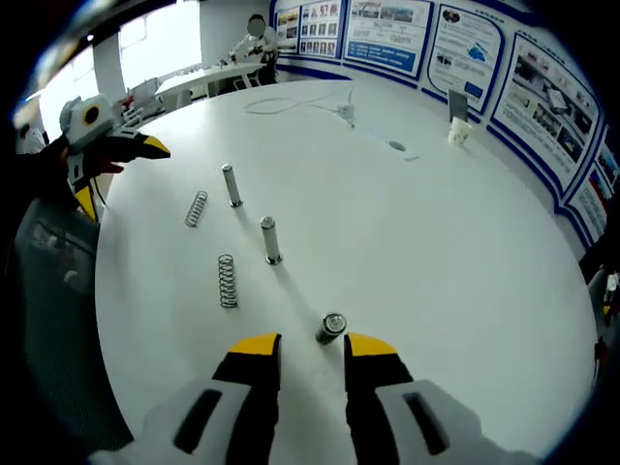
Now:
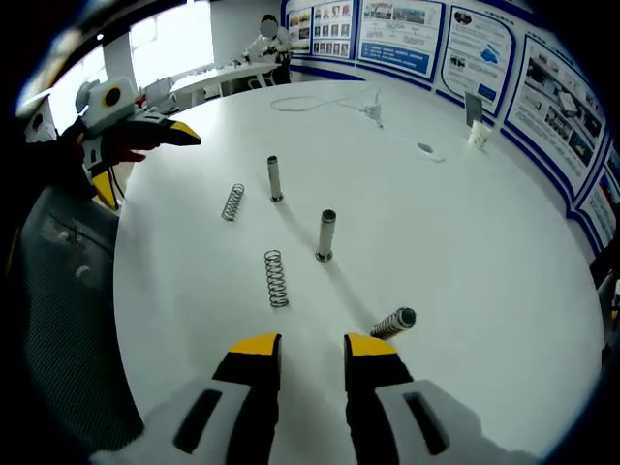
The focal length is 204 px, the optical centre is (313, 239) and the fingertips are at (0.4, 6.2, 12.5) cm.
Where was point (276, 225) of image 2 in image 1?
[234, 230]
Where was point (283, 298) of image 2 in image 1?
[232, 300]
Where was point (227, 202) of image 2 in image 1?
[190, 209]
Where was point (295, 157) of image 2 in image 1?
[267, 159]
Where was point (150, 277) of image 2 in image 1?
[127, 282]
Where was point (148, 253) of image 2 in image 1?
[126, 258]
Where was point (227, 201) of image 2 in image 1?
[190, 207]
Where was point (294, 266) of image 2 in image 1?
[246, 270]
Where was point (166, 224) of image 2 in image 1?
[140, 230]
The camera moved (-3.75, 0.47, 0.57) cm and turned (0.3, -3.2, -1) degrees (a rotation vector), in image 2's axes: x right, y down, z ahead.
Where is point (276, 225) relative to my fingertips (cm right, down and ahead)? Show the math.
Same point in image 1: (234, 230)
Lens distortion: too large to triangulate
Depth ≈ 21.9 cm
Right of the camera = (x − centre x) × depth / focal length = (276 − 313) × 21.9 / 204 = -4.0 cm
Down from the camera = (y − centre y) × depth / focal length = (225 − 239) × 21.9 / 204 = -1.5 cm
From the fingertips = (right, down, depth) − fingertips = (-4.0, -1.5, 21.9) − (0.4, 6.2, 12.5) = (-4.4, -7.7, 9.4) cm
Between the fingers? no
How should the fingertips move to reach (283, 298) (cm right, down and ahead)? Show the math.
Same point in image 1: (232, 300)
Lens distortion: too large to triangulate
Depth ≈ 17.1 cm
Right of the camera ≈ -2.6 cm
Down from the camera ≈ 5.2 cm
From the fingertips = (right, down, depth) − fingertips = (-2.6, 5.2, 17.1) − (0.4, 6.2, 12.5) = (-3.0, -1.0, 4.6) cm
Between the fingers? no
